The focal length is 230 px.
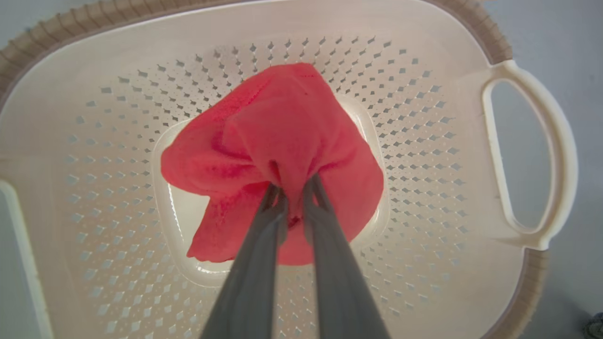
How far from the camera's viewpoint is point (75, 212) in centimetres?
14.0

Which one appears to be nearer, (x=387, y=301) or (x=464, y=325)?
(x=464, y=325)

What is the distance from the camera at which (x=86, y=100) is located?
137 mm

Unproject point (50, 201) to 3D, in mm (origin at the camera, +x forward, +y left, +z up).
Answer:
(126, 141, -22)

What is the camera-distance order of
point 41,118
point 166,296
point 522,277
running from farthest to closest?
point 166,296
point 522,277
point 41,118

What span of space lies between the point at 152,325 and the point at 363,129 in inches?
10.31

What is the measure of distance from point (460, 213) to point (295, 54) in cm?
19.5

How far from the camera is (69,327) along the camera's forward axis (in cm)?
11.8

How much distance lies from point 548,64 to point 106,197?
0.546 meters

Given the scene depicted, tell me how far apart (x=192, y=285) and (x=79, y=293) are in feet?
0.323

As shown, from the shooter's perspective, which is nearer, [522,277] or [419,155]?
[522,277]

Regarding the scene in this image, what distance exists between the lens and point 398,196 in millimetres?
269

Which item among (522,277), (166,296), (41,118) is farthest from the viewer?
(166,296)

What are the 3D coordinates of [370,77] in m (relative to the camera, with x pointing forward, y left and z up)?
(0.217, -0.066, 0.080)

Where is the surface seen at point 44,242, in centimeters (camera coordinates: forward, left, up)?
(11.9, 13.8, -4.3)

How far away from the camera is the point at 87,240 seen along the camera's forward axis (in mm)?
145

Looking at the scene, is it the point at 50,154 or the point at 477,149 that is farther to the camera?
the point at 477,149

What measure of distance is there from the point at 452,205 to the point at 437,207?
1.7 cm

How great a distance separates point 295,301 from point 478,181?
183mm

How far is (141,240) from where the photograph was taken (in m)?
0.187

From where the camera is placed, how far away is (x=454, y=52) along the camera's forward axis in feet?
0.540

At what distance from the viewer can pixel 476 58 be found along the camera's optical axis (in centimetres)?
15.8

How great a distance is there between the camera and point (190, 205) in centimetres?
22.9
